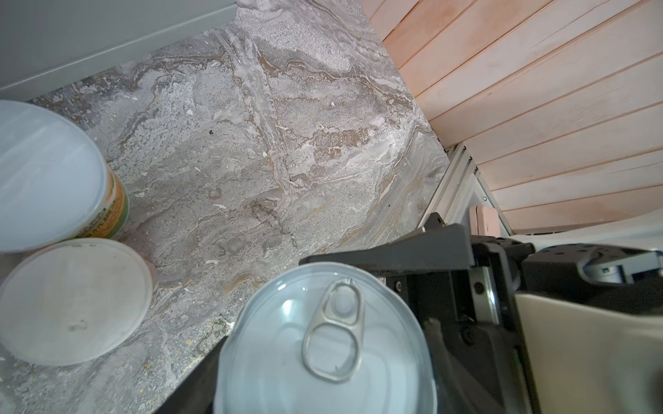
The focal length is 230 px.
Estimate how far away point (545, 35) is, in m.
0.38
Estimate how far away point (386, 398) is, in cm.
7.4
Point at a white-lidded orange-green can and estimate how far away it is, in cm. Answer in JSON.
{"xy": [63, 194], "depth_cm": 12.9}
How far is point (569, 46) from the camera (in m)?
0.38
